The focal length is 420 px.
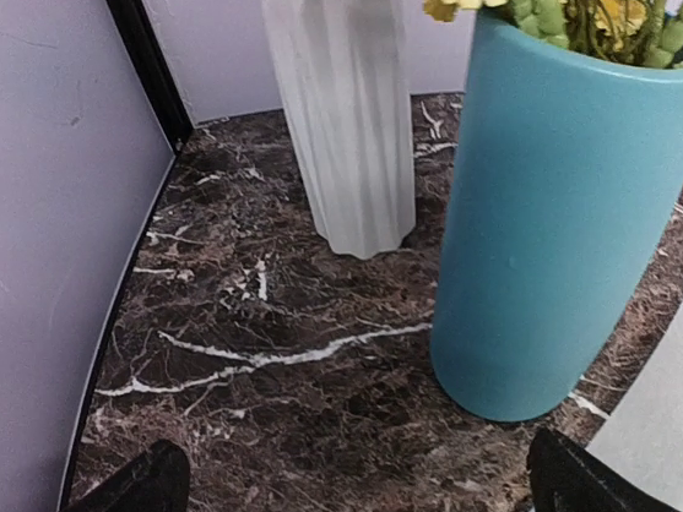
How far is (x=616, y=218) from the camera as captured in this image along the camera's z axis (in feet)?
0.315

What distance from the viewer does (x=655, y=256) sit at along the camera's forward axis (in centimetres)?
27.3

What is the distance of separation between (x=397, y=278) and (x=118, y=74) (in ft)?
1.250

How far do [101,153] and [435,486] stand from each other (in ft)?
1.375

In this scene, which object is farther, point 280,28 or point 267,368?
point 267,368

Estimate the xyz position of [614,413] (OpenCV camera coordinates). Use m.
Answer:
(0.168, 0.099, 0.209)

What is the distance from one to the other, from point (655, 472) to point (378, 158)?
0.260 m

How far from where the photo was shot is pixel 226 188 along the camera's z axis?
0.401 m

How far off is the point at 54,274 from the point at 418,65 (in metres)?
0.442

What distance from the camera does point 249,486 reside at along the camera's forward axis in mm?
224

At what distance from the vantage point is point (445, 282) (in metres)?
0.179

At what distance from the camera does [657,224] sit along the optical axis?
101mm

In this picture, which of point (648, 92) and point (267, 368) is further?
point (267, 368)

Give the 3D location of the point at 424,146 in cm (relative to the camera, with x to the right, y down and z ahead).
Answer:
(8.1, -10.7, 39.6)

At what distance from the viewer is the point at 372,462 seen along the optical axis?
225mm

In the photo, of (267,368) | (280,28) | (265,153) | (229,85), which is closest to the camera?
(280,28)

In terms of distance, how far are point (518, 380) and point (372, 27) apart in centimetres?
18.2

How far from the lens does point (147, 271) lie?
348 mm

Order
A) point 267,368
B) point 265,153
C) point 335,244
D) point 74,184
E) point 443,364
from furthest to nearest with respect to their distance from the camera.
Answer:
1. point 265,153
2. point 74,184
3. point 335,244
4. point 267,368
5. point 443,364

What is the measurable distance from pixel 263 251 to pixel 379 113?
0.530 feet

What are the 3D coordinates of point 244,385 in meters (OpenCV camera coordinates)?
(-0.065, 0.087, 0.269)

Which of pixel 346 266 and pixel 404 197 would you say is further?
pixel 346 266

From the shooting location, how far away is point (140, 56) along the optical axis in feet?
1.390
